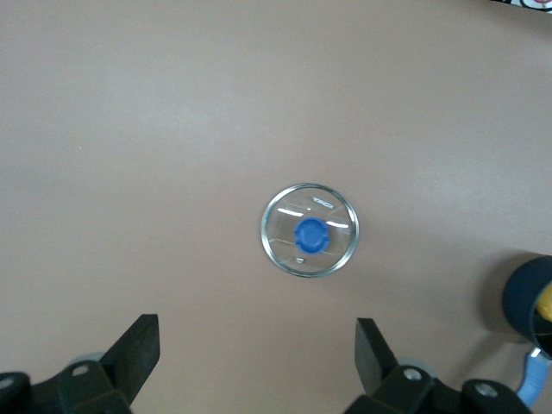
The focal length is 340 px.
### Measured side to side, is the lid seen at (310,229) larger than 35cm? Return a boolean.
False

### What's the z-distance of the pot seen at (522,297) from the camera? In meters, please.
0.554

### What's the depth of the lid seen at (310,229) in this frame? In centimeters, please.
55.1

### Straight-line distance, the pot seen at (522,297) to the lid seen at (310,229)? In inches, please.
14.7

